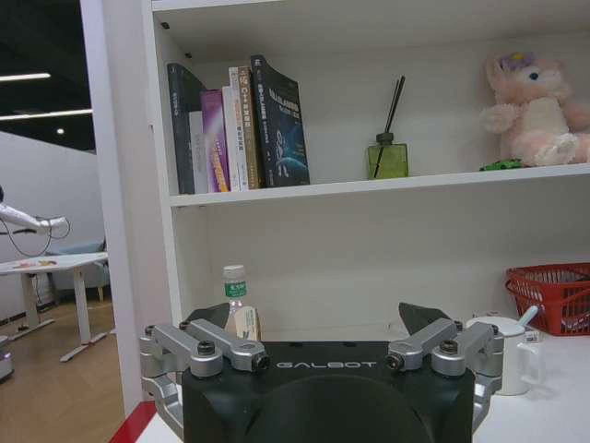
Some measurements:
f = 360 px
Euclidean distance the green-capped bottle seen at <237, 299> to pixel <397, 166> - 47 cm
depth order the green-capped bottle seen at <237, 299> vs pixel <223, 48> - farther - pixel <223, 48>
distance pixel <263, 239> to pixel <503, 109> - 61 cm
